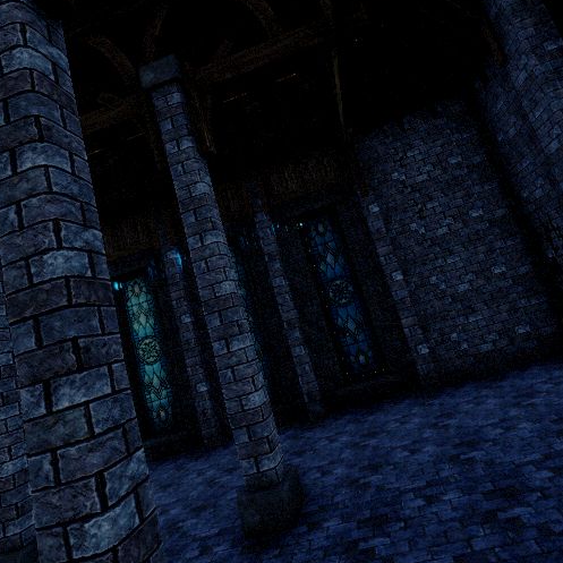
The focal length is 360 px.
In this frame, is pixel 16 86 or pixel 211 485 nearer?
pixel 16 86

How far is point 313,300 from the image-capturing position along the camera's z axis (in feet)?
33.2

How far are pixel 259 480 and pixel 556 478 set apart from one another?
11.7 ft

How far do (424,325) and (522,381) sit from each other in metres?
2.39

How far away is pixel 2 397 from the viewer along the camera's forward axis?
609cm

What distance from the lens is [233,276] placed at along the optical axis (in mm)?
5722

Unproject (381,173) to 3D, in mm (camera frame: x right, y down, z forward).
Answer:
(2777, -3011, 9733)

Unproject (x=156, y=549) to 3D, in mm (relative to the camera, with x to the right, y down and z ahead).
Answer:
(-800, 1726, 2535)

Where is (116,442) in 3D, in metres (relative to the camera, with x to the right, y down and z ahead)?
(-1.05, 1.01, 2.46)

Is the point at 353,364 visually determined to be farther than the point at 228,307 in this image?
Yes

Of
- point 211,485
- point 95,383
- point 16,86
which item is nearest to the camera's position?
point 95,383

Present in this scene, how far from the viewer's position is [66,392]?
2352 millimetres

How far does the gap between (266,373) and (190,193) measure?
20.9 feet

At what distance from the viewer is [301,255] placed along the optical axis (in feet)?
33.3

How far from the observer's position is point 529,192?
26.6 feet

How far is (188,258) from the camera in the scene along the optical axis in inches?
435

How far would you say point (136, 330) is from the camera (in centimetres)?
1151

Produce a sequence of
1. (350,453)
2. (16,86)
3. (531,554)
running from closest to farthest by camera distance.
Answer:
(16,86), (531,554), (350,453)

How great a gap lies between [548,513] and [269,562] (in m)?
3.01

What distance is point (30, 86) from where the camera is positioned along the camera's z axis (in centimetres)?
265

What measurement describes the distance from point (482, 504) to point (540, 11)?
8035 mm

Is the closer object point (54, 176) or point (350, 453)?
point (54, 176)

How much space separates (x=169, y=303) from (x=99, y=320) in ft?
28.6
